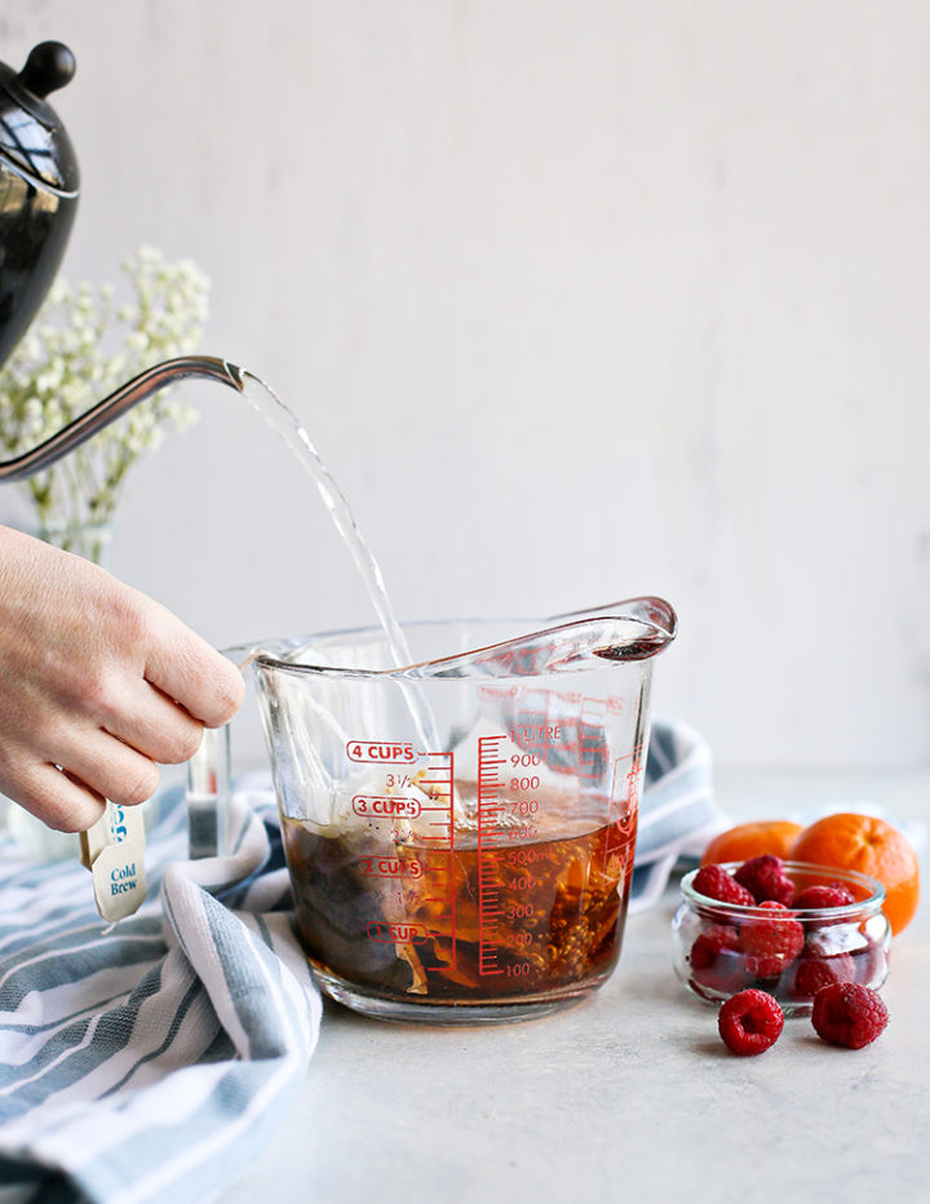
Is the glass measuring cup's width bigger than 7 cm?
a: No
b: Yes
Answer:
b
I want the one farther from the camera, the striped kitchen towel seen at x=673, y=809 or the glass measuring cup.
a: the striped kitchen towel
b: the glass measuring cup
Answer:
a
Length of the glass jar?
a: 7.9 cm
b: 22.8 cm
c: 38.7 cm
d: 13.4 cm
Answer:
a
